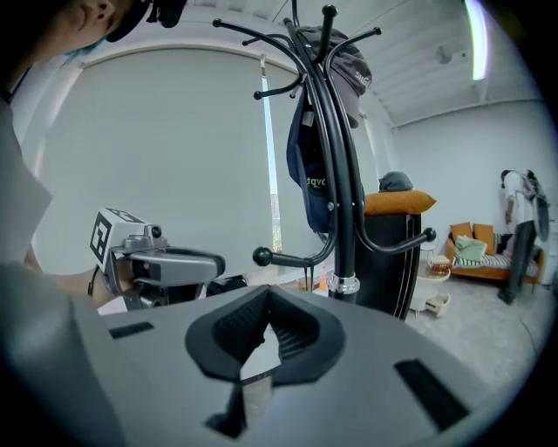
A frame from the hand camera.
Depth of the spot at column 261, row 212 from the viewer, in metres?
0.790 metres

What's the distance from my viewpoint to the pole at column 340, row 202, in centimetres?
17.1 centimetres

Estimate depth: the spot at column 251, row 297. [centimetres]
8.5 centimetres

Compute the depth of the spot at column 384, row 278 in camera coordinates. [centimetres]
58.5 centimetres

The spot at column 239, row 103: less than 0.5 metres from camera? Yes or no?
no

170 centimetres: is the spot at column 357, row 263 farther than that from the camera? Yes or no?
no

